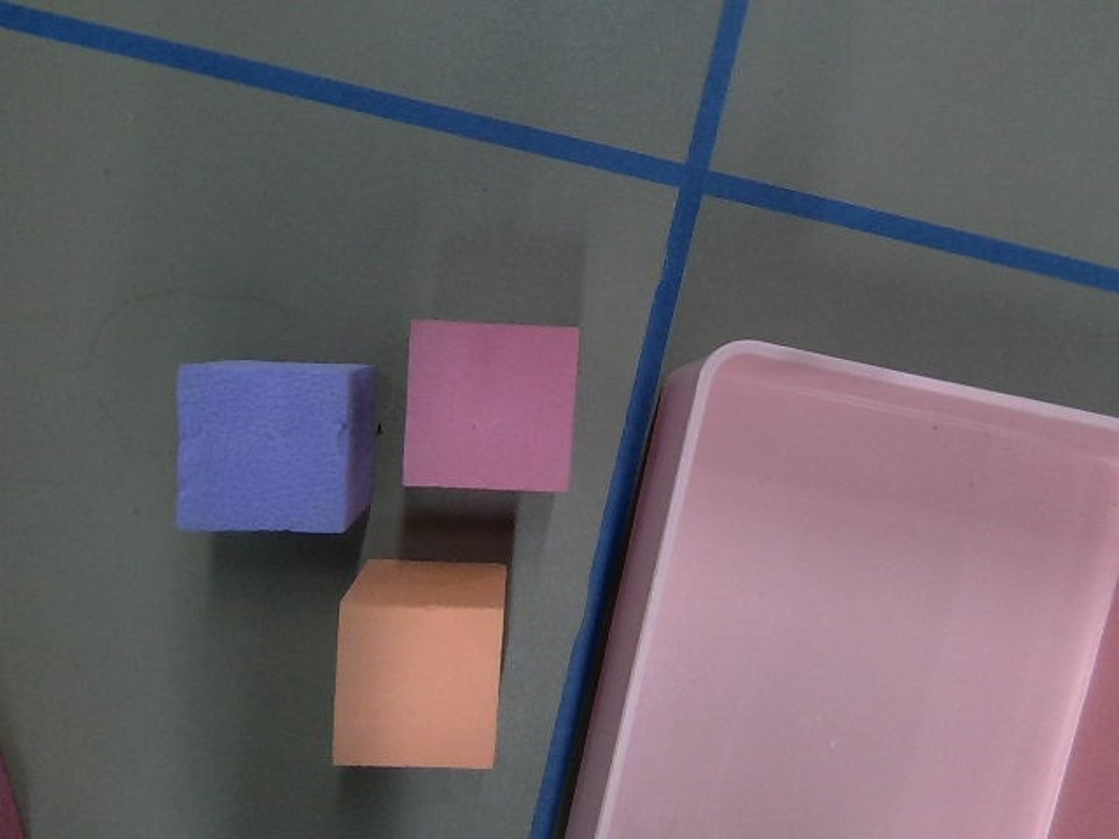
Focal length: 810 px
need width of the pink cube near (492, 385)
Give it in centimetres. Just the number. 5.8
Width of the orange cube near (422, 624) greater than 4 cm? Return a boolean. true
How far does the pink cube near (492, 385) lie from the point of view of this shot (centimetres)? Just the number. 28.7
